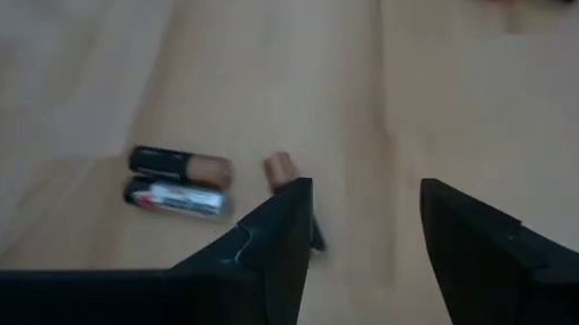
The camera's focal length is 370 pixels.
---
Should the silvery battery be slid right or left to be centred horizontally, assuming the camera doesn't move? Right.
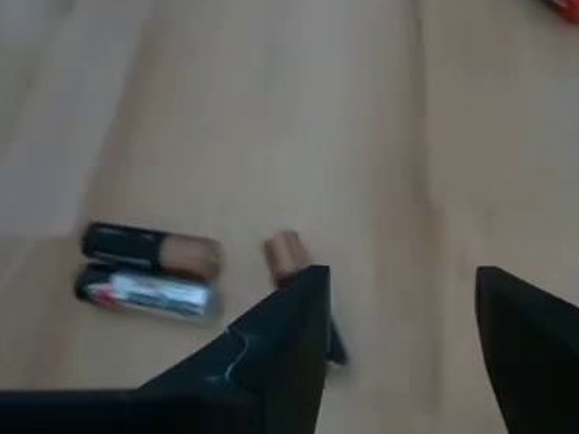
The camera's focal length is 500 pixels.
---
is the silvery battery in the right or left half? Left.
